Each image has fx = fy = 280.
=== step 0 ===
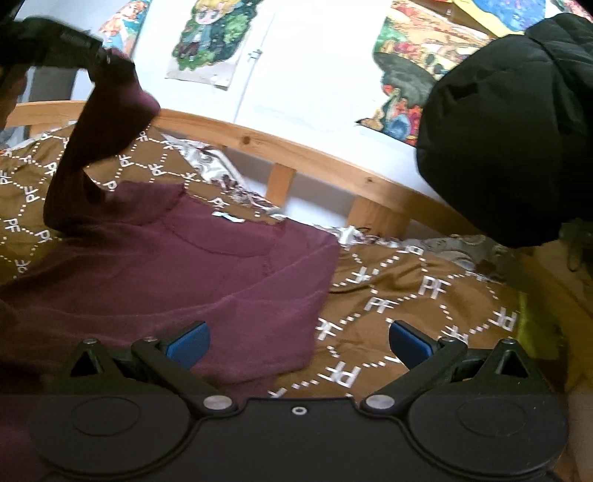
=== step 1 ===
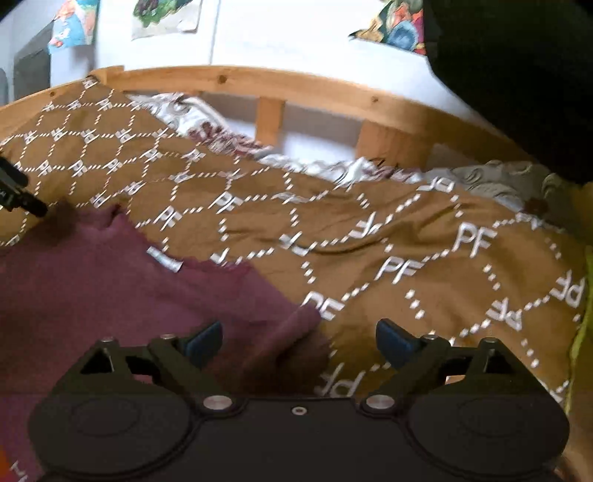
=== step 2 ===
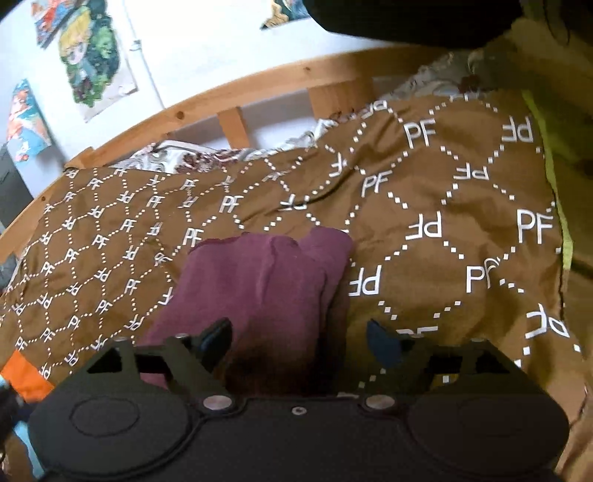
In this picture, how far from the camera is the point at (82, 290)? Seen from the camera, the point at (82, 290) lies at a depth of 38.2 cm.
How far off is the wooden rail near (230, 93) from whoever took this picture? Looking through the camera, the wooden rail near (230, 93) is about 45.7 cm away.
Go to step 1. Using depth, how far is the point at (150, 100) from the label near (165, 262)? Measured point to point, the point at (150, 100) and the label near (165, 262) are 40.9 cm apart.
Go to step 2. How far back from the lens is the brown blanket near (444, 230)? From the lens, the brown blanket near (444, 230) is about 21.2 cm away.
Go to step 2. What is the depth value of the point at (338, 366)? Looking through the camera, the point at (338, 366) is about 19.5 cm away.
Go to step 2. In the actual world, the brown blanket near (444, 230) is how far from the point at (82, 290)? The actual distance between the brown blanket near (444, 230) and the point at (82, 290) is close to 54.9 cm.
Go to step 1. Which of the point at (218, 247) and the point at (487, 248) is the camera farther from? Of the point at (218, 247) and the point at (487, 248), the camera is farther from the point at (218, 247).
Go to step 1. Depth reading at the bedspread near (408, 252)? The bedspread near (408, 252) appears at a camera distance of 22.5 cm.
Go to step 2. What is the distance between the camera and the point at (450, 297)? The distance between the camera and the point at (450, 297) comes out to 17.9 cm.
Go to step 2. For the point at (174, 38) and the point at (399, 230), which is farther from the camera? Checking the point at (174, 38) against the point at (399, 230), the farther from the camera turns out to be the point at (174, 38).
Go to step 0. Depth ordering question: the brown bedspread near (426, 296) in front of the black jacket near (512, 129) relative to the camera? Nope
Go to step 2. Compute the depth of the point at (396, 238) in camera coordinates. From the lens, the point at (396, 238) is about 23.5 cm away.
